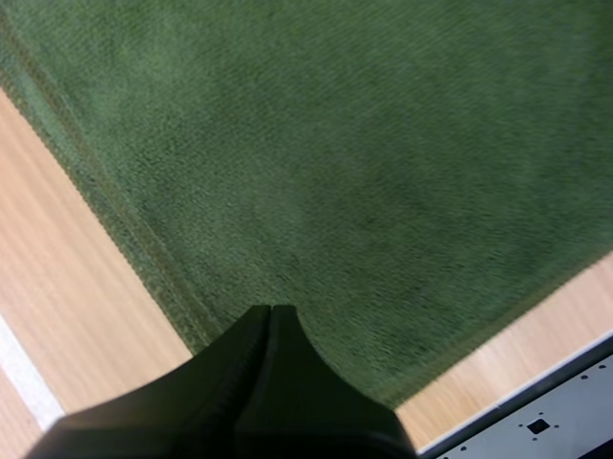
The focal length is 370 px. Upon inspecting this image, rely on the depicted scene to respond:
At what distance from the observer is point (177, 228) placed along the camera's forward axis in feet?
0.51

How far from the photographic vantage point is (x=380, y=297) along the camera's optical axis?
155 mm

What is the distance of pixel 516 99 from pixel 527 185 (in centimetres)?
3.6

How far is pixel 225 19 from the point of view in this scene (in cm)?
15.2

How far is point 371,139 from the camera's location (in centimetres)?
15.2

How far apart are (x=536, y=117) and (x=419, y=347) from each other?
0.11 meters

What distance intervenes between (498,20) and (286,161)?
10.5cm

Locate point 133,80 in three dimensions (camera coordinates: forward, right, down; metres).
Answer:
(0.153, -0.071, -0.061)

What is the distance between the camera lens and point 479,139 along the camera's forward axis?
0.15m

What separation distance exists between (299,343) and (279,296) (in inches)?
2.50

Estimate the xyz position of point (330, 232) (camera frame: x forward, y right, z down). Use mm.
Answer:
(154, 10, 1)

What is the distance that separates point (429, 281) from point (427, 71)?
0.09 m

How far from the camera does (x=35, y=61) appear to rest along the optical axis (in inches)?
6.01

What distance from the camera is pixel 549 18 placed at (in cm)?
15.0

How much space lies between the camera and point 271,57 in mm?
152

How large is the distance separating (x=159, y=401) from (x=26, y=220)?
0.14m

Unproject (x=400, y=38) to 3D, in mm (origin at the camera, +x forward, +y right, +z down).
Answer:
(151, 39, -79)

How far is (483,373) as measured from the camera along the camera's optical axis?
6.12 inches
